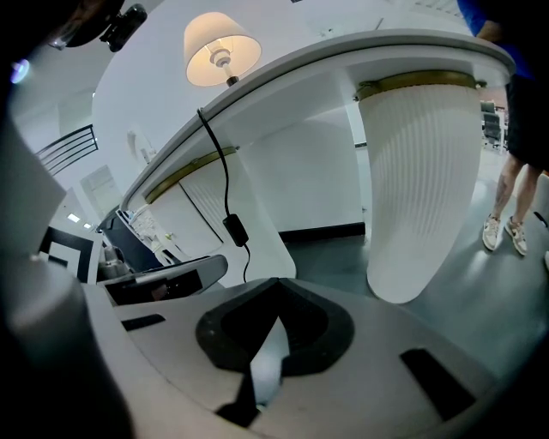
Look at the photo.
**In this picture, how far from the camera is the inline switch at (233, 231) in mm? Return JSON.**
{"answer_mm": 221}

**how far away is the point at (260, 205) from the camera in this shot
Use mm. Return JSON.**
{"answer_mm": 530}

**What's the range from the camera to the point at (323, 280) in mm? Return JSON.**
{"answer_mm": 635}

**Is the point at (351, 145) less than 1000 mm away from where the picture was taken? Return JSON.**
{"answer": true}

